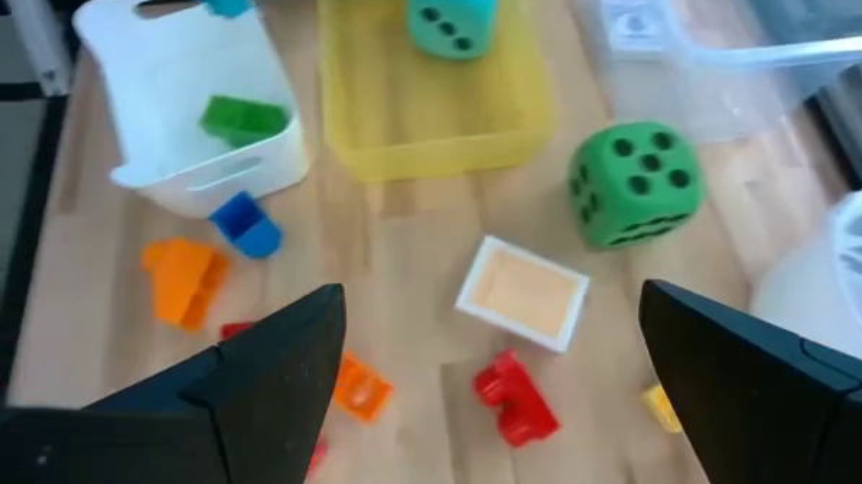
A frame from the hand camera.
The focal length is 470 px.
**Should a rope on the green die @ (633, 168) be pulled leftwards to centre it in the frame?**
Yes

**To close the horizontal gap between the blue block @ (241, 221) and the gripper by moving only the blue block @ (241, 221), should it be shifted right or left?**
Right

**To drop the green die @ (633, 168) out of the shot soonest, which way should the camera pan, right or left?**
Left

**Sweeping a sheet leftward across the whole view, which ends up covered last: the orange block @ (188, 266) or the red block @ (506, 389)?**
The orange block

